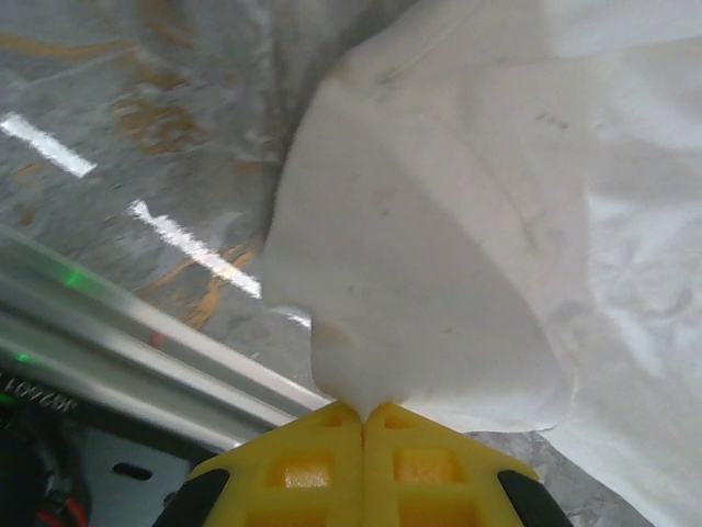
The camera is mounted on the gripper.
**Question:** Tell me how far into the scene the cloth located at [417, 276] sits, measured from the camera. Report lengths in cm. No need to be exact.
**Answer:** 17 centimetres

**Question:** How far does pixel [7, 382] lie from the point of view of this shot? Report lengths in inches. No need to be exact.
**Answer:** 6 inches

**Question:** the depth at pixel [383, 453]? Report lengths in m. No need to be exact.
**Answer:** 0.07 metres

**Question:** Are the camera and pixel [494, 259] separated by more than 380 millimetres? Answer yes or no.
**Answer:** no

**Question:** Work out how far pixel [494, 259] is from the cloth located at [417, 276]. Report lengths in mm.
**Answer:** 35 millimetres

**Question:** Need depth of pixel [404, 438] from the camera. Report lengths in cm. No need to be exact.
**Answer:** 7 centimetres

